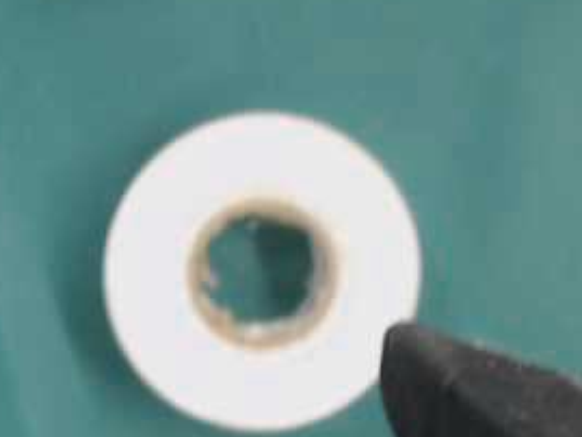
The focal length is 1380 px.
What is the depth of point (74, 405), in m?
0.360
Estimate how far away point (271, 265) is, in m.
0.355
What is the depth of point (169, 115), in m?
0.352
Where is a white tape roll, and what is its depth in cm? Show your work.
Position in the image: (163, 260)
Edge pixels: (262, 113), (262, 431)
Apparent span = 431 − 113 = 318 px
Physical span ≈ 7.8 cm
Distance from the camera = focal length × physical span ÷ apparent span = 1380 × 7.8 ÷ 318 = 33.8 cm
